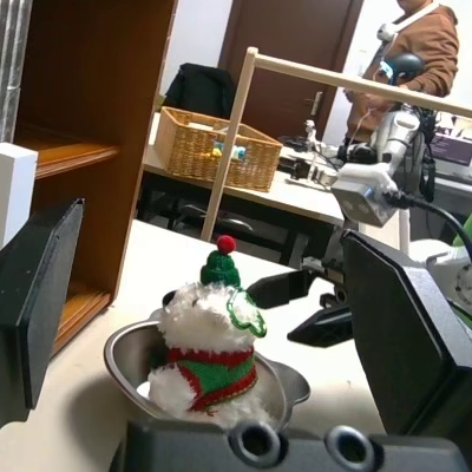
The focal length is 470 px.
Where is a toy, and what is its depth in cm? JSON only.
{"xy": [210, 323], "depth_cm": 32.9}
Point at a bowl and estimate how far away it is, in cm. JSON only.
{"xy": [136, 349], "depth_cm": 38.7}
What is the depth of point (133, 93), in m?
0.42
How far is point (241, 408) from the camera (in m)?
0.34
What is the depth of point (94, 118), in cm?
43.2
